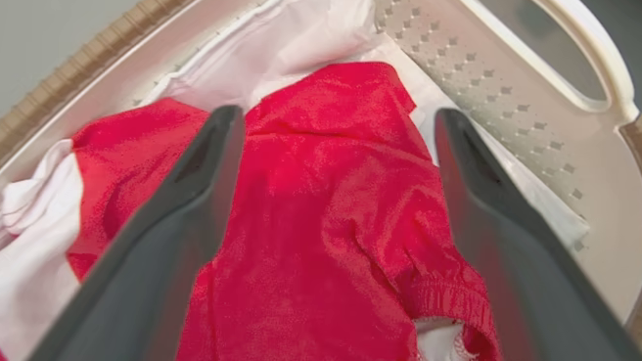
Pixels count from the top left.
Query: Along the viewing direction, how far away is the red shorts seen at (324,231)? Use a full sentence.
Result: Measured from the camera, the red shorts seen at (324,231) are 9.6 inches away.
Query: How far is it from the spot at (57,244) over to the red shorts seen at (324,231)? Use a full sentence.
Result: The direct distance between the spot at (57,244) and the red shorts seen at (324,231) works out to 4.8 inches.
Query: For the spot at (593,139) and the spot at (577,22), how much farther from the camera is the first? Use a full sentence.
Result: The depth gap between the spot at (577,22) and the farther spot at (593,139) is 1.5 inches.
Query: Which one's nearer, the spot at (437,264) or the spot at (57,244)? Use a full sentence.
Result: Checking the spot at (437,264) against the spot at (57,244), the one with less depth is the spot at (57,244).
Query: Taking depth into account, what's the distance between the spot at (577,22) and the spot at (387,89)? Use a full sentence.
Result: The segment joining the spot at (577,22) and the spot at (387,89) has a length of 4.0 inches.
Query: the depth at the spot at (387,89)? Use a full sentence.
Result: Measured from the camera, the spot at (387,89) is 10.1 inches away.
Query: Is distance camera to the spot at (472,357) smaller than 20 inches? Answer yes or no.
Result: yes
